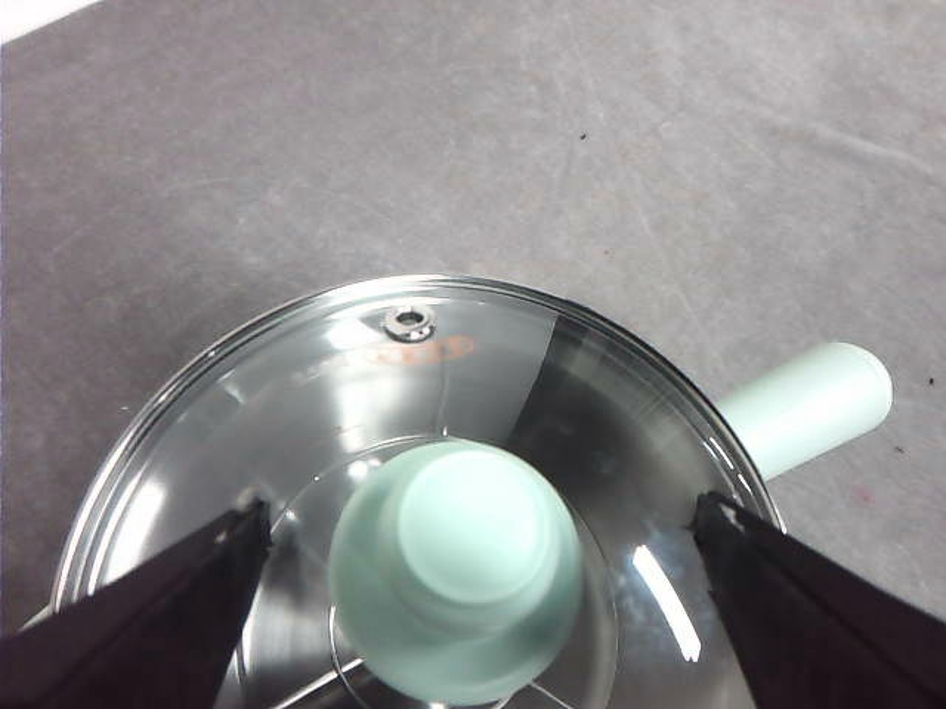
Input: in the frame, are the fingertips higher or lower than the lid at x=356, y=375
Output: The fingertips are lower in the frame.
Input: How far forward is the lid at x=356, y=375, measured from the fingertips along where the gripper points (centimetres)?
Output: About 6.0 centimetres along the axis.
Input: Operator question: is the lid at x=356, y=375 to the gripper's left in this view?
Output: yes
